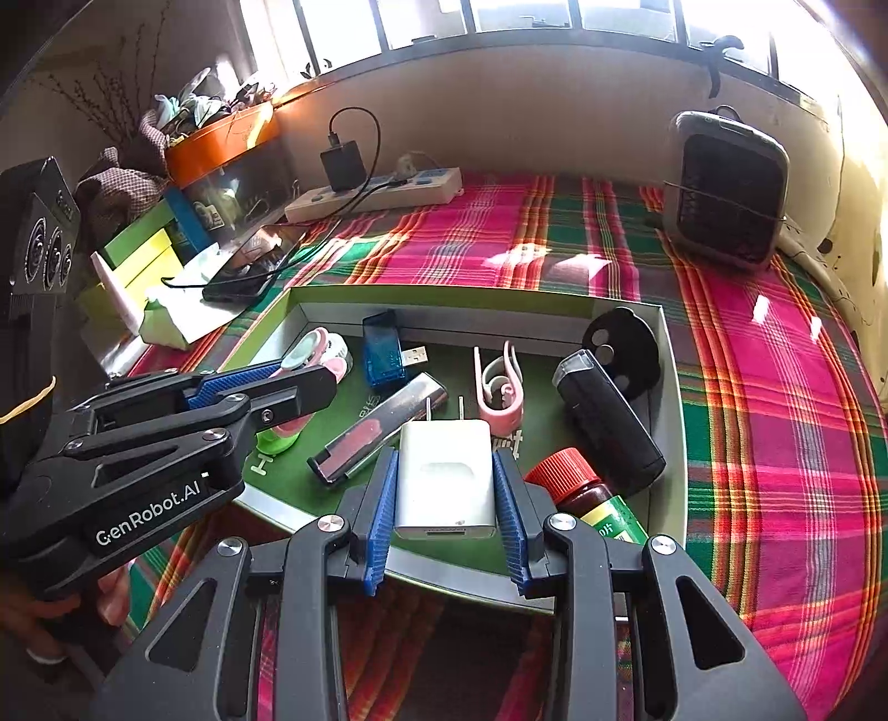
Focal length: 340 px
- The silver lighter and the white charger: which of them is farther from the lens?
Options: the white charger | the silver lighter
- the silver lighter
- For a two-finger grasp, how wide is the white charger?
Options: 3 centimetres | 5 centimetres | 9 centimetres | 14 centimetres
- 3 centimetres
